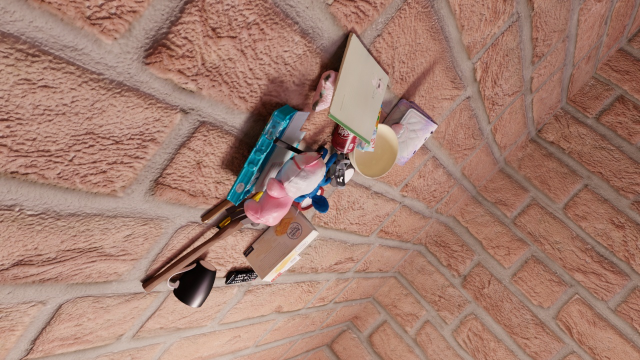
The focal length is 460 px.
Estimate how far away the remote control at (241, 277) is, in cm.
140.7
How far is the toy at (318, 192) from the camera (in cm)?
115.2
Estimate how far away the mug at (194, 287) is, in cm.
116.1
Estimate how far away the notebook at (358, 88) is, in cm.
104.2
